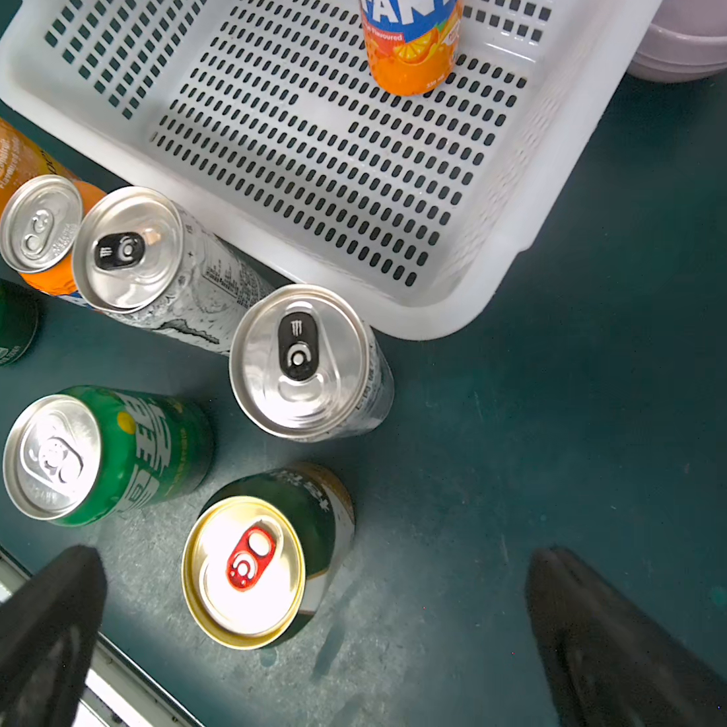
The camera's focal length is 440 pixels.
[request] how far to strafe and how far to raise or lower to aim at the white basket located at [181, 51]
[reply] left: 4.3 inches, up: 4.4 inches
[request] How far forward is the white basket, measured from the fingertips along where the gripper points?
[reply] ~14.5 inches
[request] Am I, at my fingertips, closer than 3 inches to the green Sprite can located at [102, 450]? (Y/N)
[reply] N
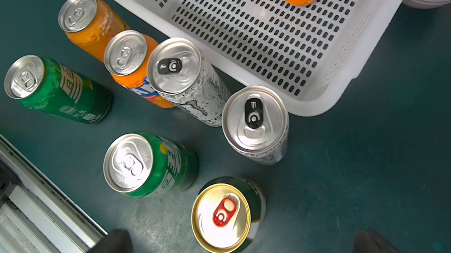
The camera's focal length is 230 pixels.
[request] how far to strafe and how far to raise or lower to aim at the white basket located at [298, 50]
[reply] right: 3.6 inches, up: 0.3 inches
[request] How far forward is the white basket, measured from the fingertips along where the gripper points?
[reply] ~11.7 inches
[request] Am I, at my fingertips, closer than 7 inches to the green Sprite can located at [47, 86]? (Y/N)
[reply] N
